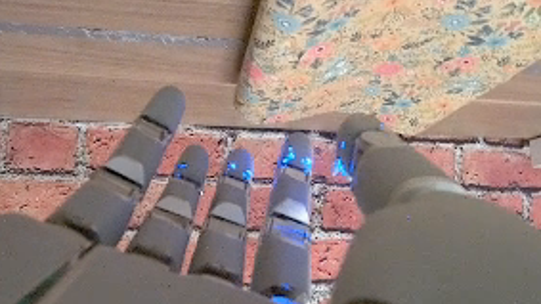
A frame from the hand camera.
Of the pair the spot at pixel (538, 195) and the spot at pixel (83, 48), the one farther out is the spot at pixel (538, 195).
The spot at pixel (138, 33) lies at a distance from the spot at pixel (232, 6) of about 8 cm.
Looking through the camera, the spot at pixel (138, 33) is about 33 cm away.
